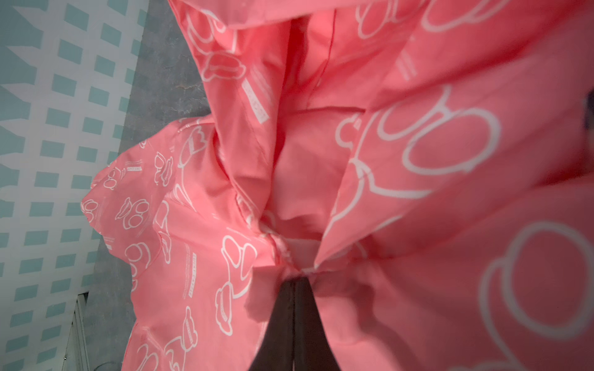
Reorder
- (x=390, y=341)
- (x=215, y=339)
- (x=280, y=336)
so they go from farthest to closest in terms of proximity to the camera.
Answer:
1. (x=215, y=339)
2. (x=390, y=341)
3. (x=280, y=336)

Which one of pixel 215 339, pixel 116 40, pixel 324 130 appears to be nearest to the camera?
pixel 324 130

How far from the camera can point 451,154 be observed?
73 millimetres

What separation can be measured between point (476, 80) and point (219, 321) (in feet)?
0.644

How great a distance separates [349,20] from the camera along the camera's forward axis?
0.346ft

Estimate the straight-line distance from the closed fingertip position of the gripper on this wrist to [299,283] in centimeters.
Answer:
1.0

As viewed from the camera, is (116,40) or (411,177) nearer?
(411,177)

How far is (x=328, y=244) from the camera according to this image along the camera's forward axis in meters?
0.093

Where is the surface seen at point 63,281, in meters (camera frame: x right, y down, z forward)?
(-0.548, 0.225, 0.496)

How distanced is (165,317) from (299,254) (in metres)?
0.193

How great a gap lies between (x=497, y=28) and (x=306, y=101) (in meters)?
0.081

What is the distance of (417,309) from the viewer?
8.2 cm

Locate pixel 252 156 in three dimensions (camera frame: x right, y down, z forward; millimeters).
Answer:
(-23, -13, 119)

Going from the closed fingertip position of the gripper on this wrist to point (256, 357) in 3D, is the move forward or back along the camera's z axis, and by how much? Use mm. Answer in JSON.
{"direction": "back", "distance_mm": 36}

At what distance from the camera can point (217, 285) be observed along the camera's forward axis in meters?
0.163

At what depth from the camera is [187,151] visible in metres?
0.159

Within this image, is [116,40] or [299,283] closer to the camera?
[299,283]

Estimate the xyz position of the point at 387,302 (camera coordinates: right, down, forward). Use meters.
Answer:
(0.040, 0.048, 0.088)

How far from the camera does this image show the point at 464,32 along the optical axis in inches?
3.02

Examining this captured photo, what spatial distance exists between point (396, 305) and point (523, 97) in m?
0.081

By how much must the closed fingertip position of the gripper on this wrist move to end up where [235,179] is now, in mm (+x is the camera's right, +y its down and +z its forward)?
(-33, -52, 23)

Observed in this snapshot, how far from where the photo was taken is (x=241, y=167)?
11.9cm

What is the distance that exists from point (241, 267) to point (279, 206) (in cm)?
5.6

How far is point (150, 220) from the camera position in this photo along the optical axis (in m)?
0.252

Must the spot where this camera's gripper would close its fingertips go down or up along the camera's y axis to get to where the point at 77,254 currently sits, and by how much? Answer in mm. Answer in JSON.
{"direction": "down", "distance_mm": 114}

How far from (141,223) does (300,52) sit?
0.876 ft
